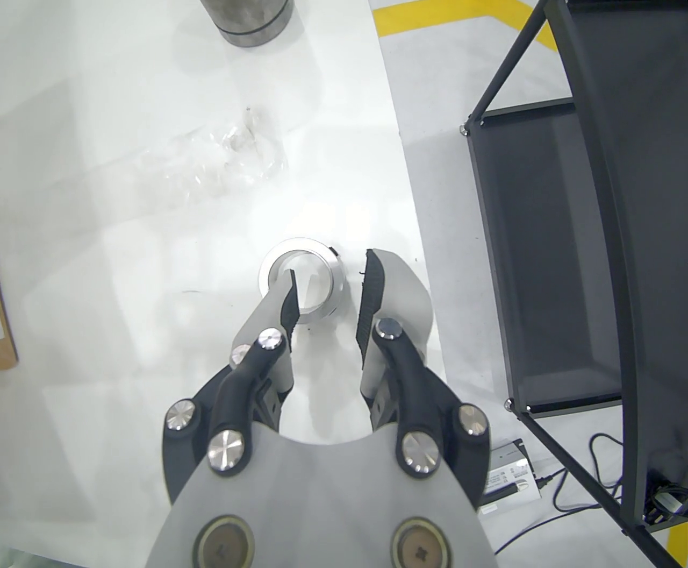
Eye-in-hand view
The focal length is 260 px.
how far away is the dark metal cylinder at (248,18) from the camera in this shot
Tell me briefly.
The estimated depth of the dark metal cylinder at (248,18) from the camera is 135 millimeters.
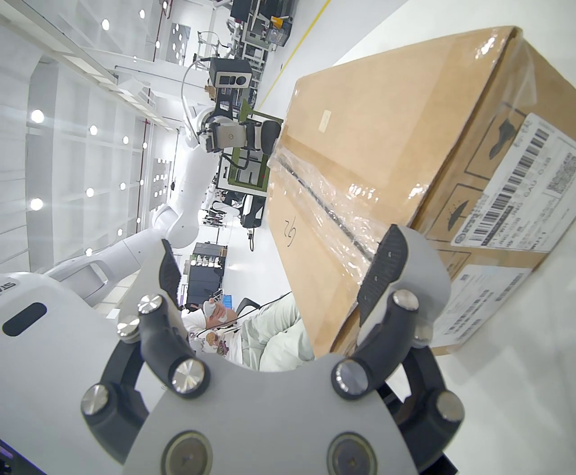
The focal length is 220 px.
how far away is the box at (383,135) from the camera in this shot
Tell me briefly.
The estimated depth of the box at (383,135) from the camera is 130 millimeters.
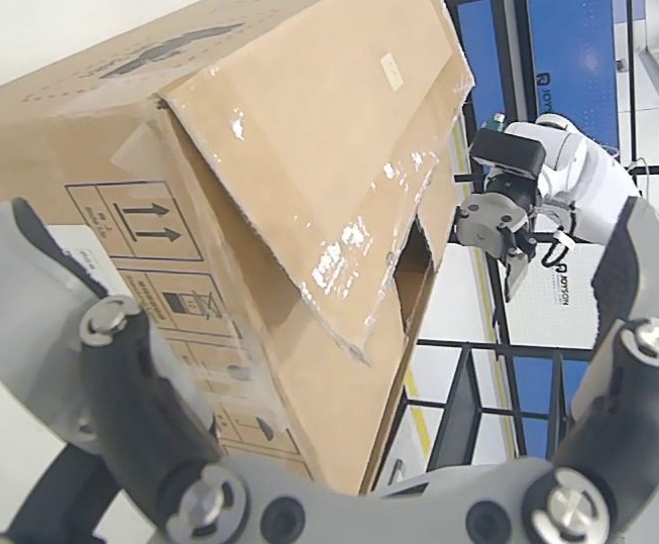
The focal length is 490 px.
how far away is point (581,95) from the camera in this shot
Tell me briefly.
The estimated depth of point (581,95) from the camera is 2641 millimeters.
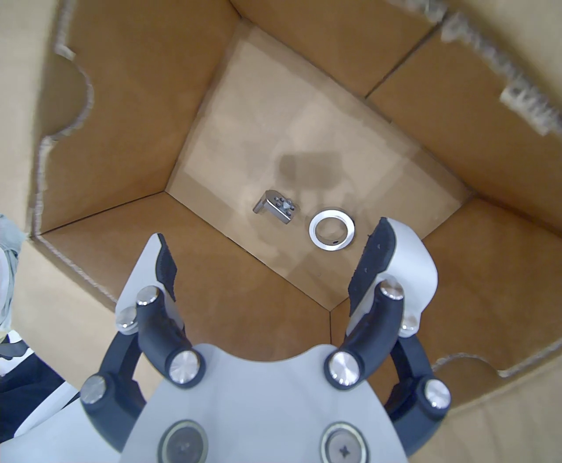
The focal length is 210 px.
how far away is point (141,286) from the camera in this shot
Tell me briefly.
The estimated depth of point (141,286) from the camera is 87 millimeters.
